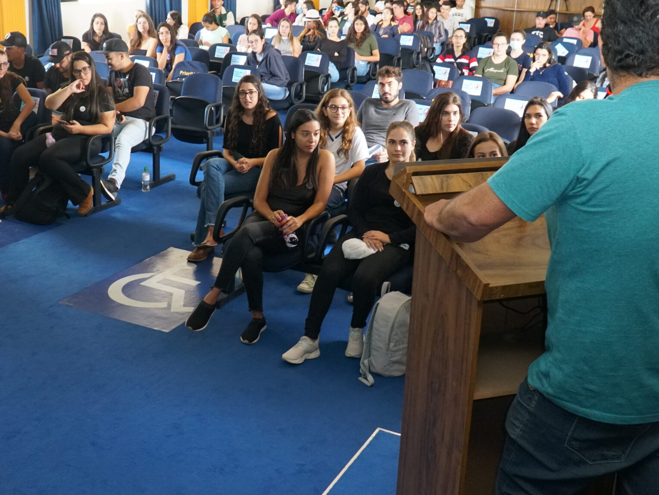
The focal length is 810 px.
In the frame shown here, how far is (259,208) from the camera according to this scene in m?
4.57

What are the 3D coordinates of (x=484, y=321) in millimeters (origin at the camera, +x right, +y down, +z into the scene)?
(403, 193, 2170)

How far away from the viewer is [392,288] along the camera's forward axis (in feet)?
13.7

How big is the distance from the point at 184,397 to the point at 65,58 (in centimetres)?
455

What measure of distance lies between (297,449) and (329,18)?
9.93 meters

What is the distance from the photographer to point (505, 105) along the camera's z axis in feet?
22.1

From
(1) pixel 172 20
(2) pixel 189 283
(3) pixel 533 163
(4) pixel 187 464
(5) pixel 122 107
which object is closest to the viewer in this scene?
(3) pixel 533 163

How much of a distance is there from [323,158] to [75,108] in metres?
2.47

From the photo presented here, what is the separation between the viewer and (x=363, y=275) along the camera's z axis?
4118 mm

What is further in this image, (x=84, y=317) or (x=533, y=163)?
(x=84, y=317)

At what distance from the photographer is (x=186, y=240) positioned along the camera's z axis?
5.76 metres

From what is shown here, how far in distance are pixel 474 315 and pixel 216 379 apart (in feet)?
8.12

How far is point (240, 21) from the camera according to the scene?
1533cm

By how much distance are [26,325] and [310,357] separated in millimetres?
1579

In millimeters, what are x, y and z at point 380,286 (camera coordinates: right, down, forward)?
(258, 197, 4189)

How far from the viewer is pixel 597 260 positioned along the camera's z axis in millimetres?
1381

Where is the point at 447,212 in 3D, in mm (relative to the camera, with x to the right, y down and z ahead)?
(222, -67, 1559)

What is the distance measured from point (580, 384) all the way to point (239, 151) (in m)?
4.38

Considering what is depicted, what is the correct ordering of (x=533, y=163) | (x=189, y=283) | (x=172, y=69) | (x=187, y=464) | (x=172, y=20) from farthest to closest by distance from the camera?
1. (x=172, y=20)
2. (x=172, y=69)
3. (x=189, y=283)
4. (x=187, y=464)
5. (x=533, y=163)

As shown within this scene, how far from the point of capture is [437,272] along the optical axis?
183cm

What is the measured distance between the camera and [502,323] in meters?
2.19

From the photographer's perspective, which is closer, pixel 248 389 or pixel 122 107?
pixel 248 389

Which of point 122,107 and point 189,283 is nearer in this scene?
point 189,283
